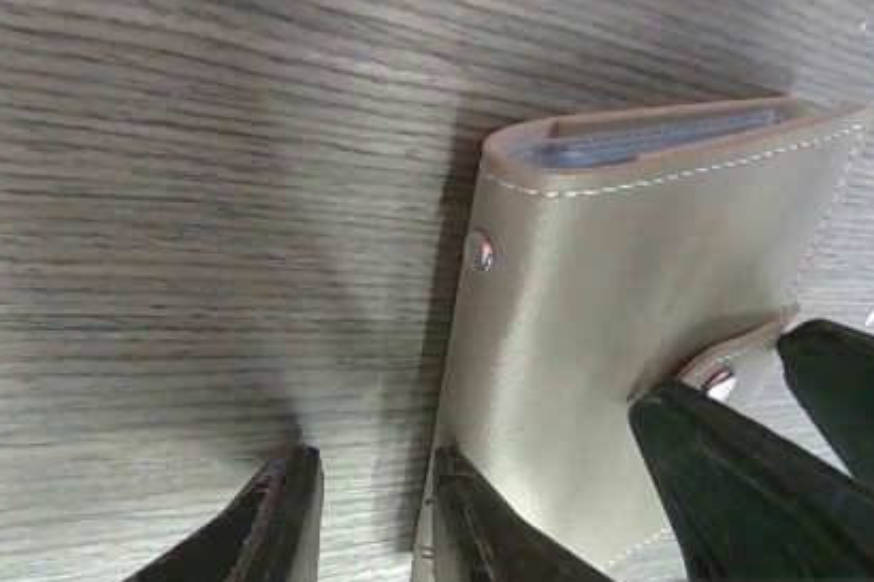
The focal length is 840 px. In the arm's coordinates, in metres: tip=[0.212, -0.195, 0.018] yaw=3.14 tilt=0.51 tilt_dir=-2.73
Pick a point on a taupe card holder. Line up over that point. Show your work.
Taupe card holder: at (640, 244)
Going straight down, the gripper lands at: (352, 436)
Gap right in the picture ≈ 0.041 m
Gap up in the picture ≈ 0.040 m
Picture right, in the arm's axes = (cos(yaw), sin(yaw)) = (cos(3.14), sin(3.14)) = (-1.000, 0.002)
Picture up, in the arm's axes = (-sin(yaw), cos(yaw)) = (-0.002, -1.000)
Move = gap right × picture right + gap up × picture up = 0.041 × (-1.000, 0.002) + 0.040 × (-0.002, -1.000) = (-0.041, -0.040) m
New position = tip + move = (0.212, -0.195) + (-0.041, -0.040) = (0.171, -0.235) m
Length of the move = √((-0.041)² + (-0.040)²) = 0.057 m
Already lined up (within 0.02 m)? 0.057 ≥ 0.02, so no
